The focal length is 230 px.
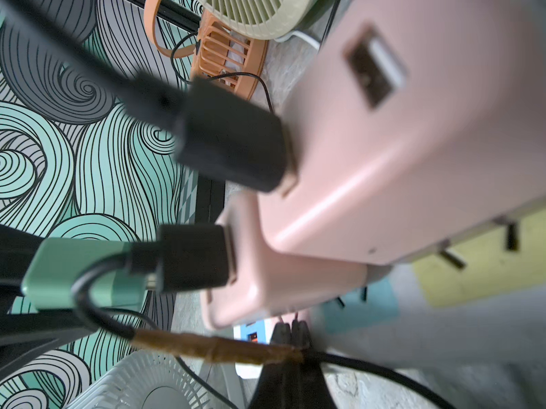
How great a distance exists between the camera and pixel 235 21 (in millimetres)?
214

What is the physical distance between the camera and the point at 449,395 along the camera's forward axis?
80 millimetres

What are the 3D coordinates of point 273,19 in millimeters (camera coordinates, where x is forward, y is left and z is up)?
(174, -1, 132)

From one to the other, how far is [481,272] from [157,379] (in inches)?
9.39

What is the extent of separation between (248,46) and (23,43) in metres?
0.486

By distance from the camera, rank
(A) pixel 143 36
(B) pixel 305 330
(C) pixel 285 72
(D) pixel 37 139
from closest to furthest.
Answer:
(B) pixel 305 330
(C) pixel 285 72
(D) pixel 37 139
(A) pixel 143 36

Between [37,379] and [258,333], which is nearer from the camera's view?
[258,333]

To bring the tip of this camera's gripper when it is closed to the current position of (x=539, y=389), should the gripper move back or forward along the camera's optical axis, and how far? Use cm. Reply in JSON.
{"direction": "back", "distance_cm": 3.4}

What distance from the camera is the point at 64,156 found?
1.611 ft

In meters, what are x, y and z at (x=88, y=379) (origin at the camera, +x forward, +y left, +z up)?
(0.516, 0.389, -0.346)

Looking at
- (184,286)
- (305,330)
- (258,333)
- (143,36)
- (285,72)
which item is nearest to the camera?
(184,286)

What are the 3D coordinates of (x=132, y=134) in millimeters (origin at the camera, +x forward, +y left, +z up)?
(546, 320, 151)

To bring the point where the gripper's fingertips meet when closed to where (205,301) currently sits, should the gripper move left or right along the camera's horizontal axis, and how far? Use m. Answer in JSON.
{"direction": "left", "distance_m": 0.029}

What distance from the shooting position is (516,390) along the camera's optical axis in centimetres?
6.6

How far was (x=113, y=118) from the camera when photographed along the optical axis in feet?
1.732

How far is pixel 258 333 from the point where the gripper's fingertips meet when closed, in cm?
5.8

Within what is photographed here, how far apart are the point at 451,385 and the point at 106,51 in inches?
28.17

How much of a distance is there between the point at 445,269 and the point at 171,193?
61.1cm

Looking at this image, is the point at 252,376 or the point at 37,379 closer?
the point at 252,376

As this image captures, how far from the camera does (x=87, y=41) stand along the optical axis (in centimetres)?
50.2

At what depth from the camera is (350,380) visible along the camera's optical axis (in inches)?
4.56

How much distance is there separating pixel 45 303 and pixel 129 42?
60.6cm

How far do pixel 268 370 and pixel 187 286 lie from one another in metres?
0.034

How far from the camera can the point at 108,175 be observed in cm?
52.8

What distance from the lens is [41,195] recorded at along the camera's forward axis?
1.567ft

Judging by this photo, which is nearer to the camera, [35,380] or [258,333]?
[258,333]

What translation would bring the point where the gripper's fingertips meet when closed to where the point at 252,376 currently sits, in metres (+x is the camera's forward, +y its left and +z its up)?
(0.058, 0.020, -0.056)
